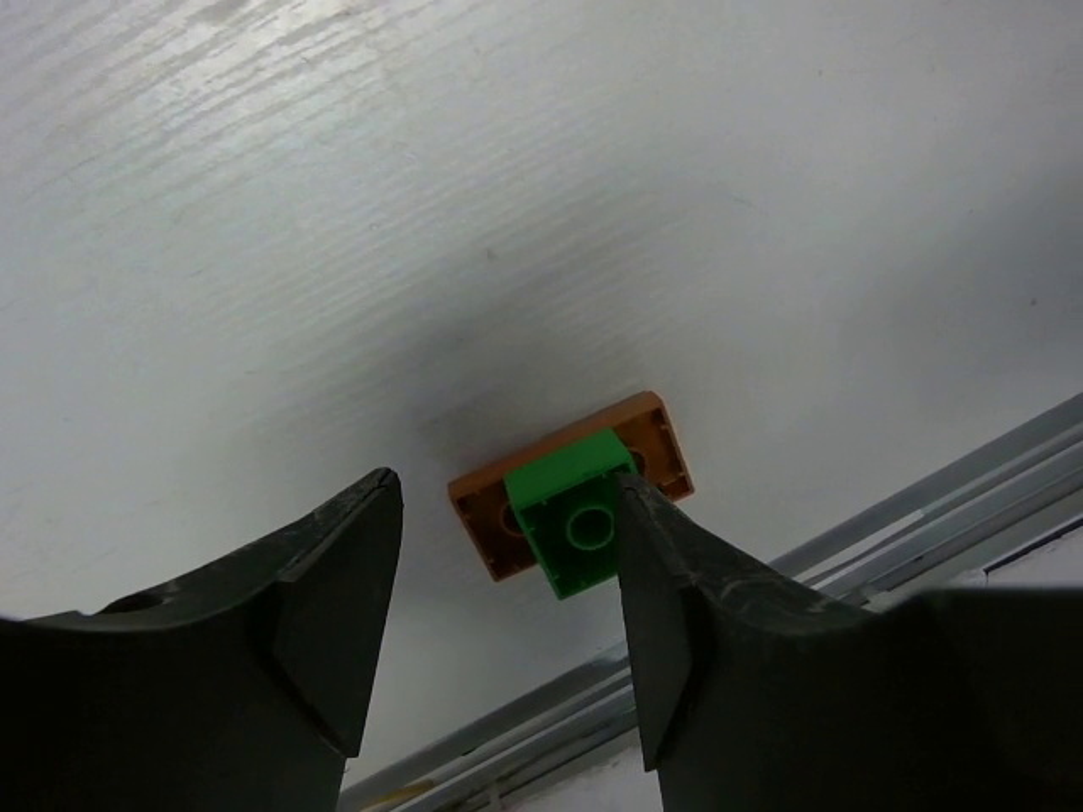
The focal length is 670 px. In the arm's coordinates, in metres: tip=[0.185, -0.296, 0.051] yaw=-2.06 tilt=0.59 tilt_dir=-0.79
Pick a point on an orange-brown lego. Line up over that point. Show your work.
Orange-brown lego: at (650, 444)
Spot straight below the gripper: (482, 426)
Offset right in the image ≈ 0.047 m
Offset up in the image ≈ -0.005 m
Image right, in the arm's axes = (cos(yaw), sin(yaw)) = (cos(-2.06), sin(-2.06)) = (-0.470, -0.883)
Image up, in the arm's axes = (-sin(yaw), cos(yaw)) = (0.883, -0.470)
Move = offset right · image right + offset up · image up = 0.047 · (-0.470, -0.883) + (-0.005) · (0.883, -0.470) = (-0.027, -0.039) m
New position = tip + move = (0.185, -0.296) + (-0.027, -0.039) = (0.158, -0.335) m
Length of the move = √((-0.027)² + (-0.039)²) = 0.047 m
Lined up before the move (within 0.02 m)? 0.047 ≥ 0.02, so no
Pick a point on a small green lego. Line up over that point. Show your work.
Small green lego: at (576, 528)
Spot straight below the gripper: (482, 426)
Offset right in the image ≈ 0.021 m
Offset up in the image ≈ -0.020 m
Image right, in the arm's axes = (cos(yaw), sin(yaw)) = (cos(-2.06), sin(-2.06)) = (-0.470, -0.883)
Image up, in the arm's axes = (-sin(yaw), cos(yaw)) = (0.883, -0.470)
Move = offset right · image right + offset up · image up = 0.021 · (-0.470, -0.883) + (-0.020) · (0.883, -0.470) = (-0.028, -0.009) m
New position = tip + move = (0.185, -0.296) + (-0.028, -0.009) = (0.157, -0.305) m
Length of the move = √((-0.028)² + (-0.009)²) = 0.029 m
Lined up before the move (within 0.02 m)? 0.029 ≥ 0.02, so no
